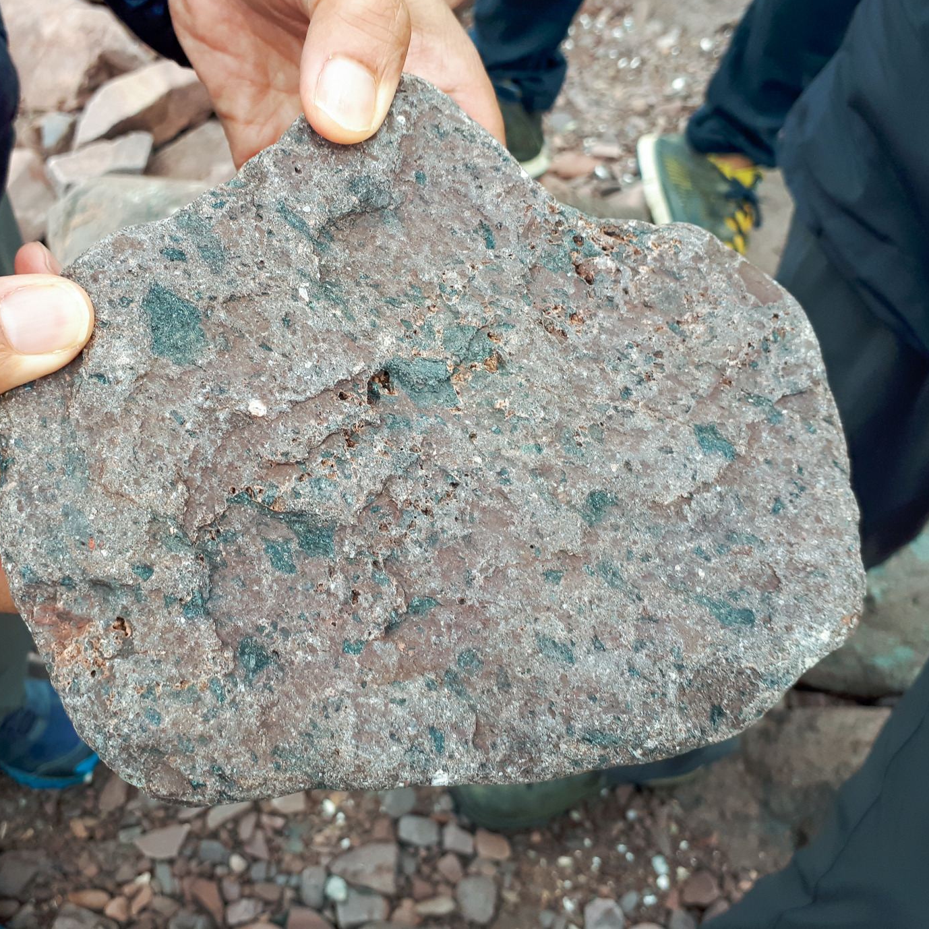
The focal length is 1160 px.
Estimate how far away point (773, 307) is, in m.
0.55
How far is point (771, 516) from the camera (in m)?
0.53
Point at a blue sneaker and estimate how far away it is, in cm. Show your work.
Pixel: (40, 743)
Endpoints: (15, 712), (74, 783)
Size in the image = sqrt((74 - 15)^2 + (783 - 712)^2) = 92 px
Physical size ≈ 7.0 cm
Depth = focal length * physical size / size in the image = 1160 * 7.0 / 92 = 88.3 cm
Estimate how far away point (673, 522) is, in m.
0.52
